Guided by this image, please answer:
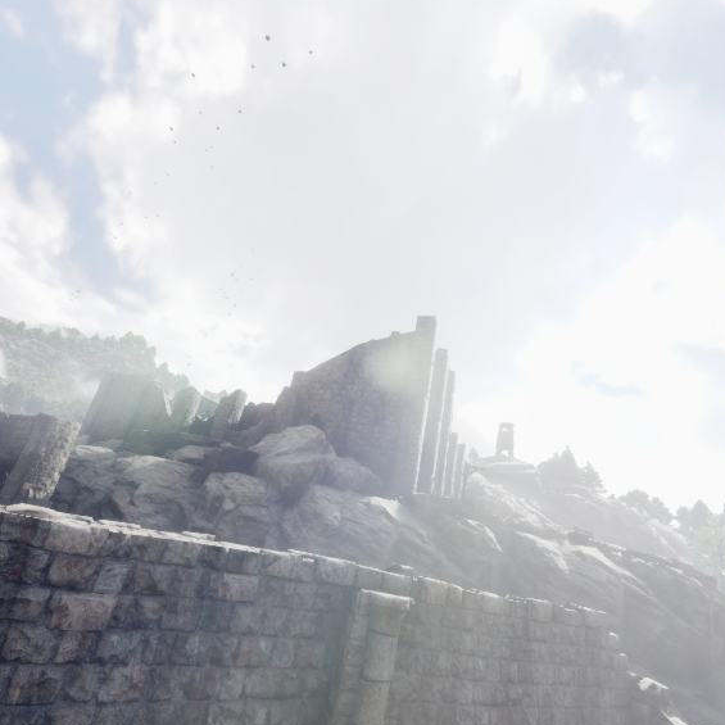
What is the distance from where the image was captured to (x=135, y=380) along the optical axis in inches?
1449

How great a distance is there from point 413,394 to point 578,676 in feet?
59.3

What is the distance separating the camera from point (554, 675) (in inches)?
384

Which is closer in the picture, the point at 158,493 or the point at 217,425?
the point at 158,493

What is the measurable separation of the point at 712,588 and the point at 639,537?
154 feet

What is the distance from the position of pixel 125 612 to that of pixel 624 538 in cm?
7394

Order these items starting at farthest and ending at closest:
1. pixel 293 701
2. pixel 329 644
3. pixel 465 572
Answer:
pixel 465 572 → pixel 329 644 → pixel 293 701

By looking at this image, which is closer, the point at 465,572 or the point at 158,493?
the point at 465,572

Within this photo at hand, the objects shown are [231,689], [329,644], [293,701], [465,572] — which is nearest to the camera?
[231,689]

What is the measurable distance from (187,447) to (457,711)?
2376 centimetres

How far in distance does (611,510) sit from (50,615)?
75788 millimetres

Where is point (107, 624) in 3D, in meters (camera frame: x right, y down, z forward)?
(-3.40, 3.51, 5.34)

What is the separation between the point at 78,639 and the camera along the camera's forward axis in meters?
5.17

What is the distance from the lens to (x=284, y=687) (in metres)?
6.46

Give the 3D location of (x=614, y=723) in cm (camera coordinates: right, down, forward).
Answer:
(635, 919, 1062)

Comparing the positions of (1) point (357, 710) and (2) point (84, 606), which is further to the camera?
(1) point (357, 710)

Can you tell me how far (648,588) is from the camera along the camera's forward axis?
20.2 meters

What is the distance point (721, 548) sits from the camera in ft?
170

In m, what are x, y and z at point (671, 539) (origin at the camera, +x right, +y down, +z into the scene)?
(50.50, 29.37, 69.01)

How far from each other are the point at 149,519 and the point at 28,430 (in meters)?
7.53

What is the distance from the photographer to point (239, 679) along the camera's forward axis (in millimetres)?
6123

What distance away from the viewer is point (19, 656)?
484 centimetres

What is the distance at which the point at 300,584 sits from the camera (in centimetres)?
692
